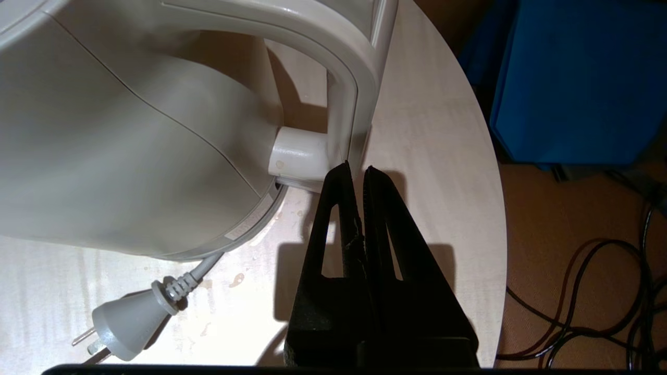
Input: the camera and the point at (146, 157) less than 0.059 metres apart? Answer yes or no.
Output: No
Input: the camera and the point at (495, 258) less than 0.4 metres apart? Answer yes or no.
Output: Yes
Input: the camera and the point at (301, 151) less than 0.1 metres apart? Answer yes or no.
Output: No
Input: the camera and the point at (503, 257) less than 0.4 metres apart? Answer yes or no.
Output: Yes
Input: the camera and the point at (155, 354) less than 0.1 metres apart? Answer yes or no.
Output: No
